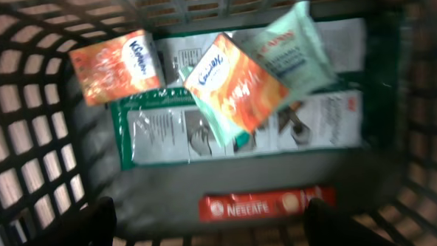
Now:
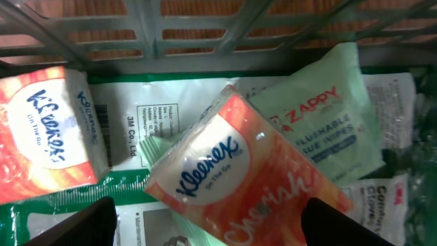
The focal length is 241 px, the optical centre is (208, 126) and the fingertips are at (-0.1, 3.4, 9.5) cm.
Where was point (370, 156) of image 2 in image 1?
[319, 73]
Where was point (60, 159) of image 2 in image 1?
[143, 74]
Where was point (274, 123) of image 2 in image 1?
[253, 54]
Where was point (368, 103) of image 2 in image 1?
[317, 39]
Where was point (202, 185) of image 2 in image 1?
[208, 79]
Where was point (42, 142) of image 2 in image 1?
[136, 66]
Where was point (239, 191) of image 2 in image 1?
[226, 82]
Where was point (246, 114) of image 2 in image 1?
[226, 43]
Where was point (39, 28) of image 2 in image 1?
[135, 11]
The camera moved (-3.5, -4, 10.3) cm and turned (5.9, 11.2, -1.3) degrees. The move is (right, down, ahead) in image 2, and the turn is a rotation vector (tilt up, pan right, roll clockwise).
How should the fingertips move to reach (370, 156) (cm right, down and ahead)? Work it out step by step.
Match in image 1: (319, 73)
Lens distortion: small
With the camera's turn undone = (319, 73) rotated by (-5.9, -11.2, 1.3) degrees = (265, 103)
Disparity in x = 265 - 370 = -105 px
Pixels from centre = 265 - 208 = 57 px
Depth = (focal length × move right - pixels from centre × move ahead) / disparity = (241 × (-3.5) - 57 × 10.3) / (-105) = (-843.5 - 587.1) / (-105) = -1430.6 / (-105) = 13.6 cm
Right of the camera ≈ 9.3 cm
Down from the camera ≈ 1.7 cm
From the fingertips = (right, down, depth) - fingertips = (9.3, 1.7, 13.6) - (-0.1, 3.4, 9.5) = (9.4, -1.7, 4.1) cm
Between the fingers? no
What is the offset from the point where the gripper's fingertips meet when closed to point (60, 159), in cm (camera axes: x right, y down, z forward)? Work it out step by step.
Match in image 1: (143, 74)
Lens distortion: small
With the camera's turn undone = (143, 74) rotated by (-5.9, -11.2, 1.3) degrees = (92, 95)
Disparity in y = 95 - 159 = -64 px
Pixels from centre = 95 - 126 = -31 px
Depth = (focal length × move down - pixels from centre × move ahead) / disparity = (241 × (-4) - (-31) × 10.3) / (-64) = (-964 - (-319.3)) / (-64) = -644.7 / (-64) = 10.1 cm
Right of the camera = (x - centre x) × depth / focal length = (60 - 208) × 10.1 / 241 = -6.2 cm
Down from the camera = (y - centre y) × depth / focal length = (159 - 126) × 10.1 / 241 = 1.4 cm
From the fingertips = (right, down, depth) - fingertips = (-6.2, 1.4, 10.1) - (-0.1, 3.4, 9.5) = (-6.1, -2.0, 0.6) cm
Between the fingers? no
